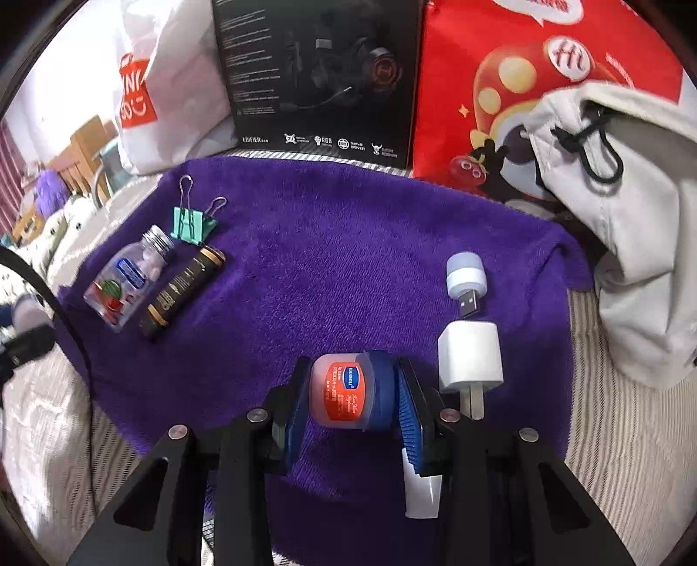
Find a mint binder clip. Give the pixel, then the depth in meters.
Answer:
(192,224), 0.176 meters

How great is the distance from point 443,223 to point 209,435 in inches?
6.67

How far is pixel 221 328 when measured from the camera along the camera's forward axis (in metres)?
0.144

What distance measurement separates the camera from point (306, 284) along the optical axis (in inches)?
6.25

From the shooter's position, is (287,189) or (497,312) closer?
(497,312)

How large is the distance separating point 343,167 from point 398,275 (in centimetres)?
8.7

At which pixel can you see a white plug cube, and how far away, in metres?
(471, 359), 0.104 metres

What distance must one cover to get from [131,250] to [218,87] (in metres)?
0.214

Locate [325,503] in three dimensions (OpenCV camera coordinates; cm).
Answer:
(-1.3, 9.3, 9.3)

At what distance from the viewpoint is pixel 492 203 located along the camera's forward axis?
150mm

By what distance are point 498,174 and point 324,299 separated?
170mm

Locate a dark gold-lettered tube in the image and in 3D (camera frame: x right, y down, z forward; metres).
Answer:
(185, 290), at (-0.109, -0.004, 0.149)

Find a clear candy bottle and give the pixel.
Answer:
[126,283]

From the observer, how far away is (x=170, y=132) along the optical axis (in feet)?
0.710

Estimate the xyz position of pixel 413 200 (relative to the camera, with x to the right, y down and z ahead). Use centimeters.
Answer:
(3.9, -6.3, 16.6)

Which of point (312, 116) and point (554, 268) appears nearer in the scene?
point (554, 268)

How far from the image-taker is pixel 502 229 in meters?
0.149

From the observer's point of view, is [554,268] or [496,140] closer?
[554,268]

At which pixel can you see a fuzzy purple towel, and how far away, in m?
[349, 244], 0.175 m

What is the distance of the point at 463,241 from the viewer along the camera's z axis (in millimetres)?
163

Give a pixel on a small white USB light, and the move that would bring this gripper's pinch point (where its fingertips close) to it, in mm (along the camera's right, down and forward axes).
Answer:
(465, 274), offset (59, -48, 6)

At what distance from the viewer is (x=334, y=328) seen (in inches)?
5.62

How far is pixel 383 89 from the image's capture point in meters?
0.176
